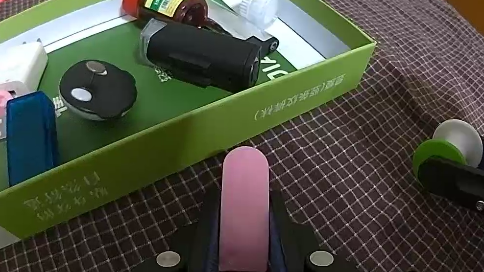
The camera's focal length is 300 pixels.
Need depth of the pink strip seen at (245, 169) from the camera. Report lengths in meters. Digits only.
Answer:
0.112
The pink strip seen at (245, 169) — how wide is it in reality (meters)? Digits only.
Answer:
0.017
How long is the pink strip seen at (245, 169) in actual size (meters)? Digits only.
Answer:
0.047
